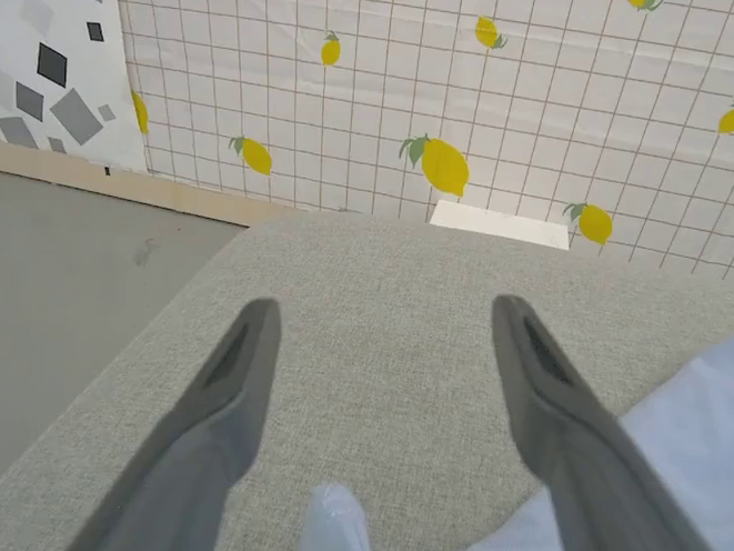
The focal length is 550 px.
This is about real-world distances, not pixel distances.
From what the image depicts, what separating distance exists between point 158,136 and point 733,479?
0.955 metres

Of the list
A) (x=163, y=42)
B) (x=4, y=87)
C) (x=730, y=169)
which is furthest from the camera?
(x=4, y=87)

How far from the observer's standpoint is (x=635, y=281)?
0.352m

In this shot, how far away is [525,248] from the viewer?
38.0cm

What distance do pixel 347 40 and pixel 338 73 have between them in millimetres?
49

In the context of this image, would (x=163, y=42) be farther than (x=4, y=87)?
No

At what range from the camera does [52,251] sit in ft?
2.989

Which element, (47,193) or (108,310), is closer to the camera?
(108,310)

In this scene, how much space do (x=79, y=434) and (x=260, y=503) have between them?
95mm

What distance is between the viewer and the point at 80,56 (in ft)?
2.969

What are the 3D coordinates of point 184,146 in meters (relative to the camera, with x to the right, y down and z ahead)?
(-0.319, -0.227, 0.953)

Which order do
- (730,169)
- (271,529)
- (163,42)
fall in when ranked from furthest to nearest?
(163,42) → (730,169) → (271,529)

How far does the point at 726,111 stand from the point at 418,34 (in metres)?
0.418

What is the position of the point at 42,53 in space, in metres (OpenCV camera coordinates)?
(-0.554, -0.379, 0.920)

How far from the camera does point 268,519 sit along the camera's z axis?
0.676 feet

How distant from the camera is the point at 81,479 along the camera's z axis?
21.9 centimetres

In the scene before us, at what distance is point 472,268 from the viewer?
0.353m

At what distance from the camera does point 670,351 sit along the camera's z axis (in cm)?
29.2

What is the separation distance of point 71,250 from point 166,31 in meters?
0.391

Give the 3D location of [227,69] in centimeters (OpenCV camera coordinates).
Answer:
(-22.1, -32.4, 85.8)

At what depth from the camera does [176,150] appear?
96.3 centimetres

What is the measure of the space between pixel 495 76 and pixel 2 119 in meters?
0.906

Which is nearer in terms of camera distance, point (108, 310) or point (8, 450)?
point (8, 450)
